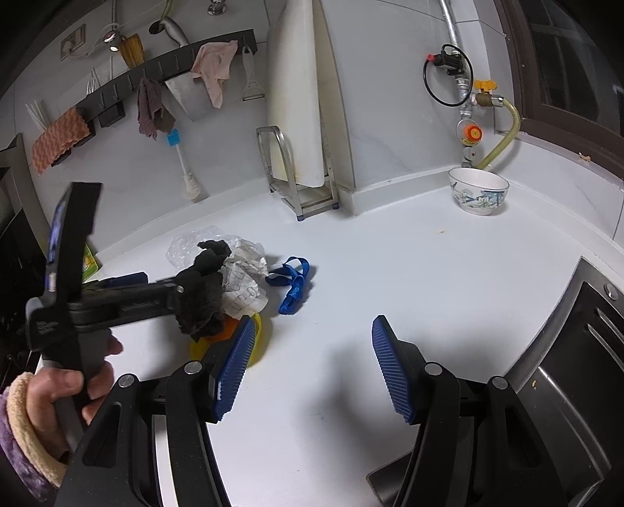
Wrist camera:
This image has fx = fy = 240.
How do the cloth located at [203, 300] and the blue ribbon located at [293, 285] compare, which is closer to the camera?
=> The cloth
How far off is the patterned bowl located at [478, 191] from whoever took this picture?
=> 29.6 centimetres
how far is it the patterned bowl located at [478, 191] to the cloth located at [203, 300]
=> 39.3 centimetres
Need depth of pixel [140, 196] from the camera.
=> 46.2 centimetres
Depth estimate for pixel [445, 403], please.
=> 5.7 centimetres
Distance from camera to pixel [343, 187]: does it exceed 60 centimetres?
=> No
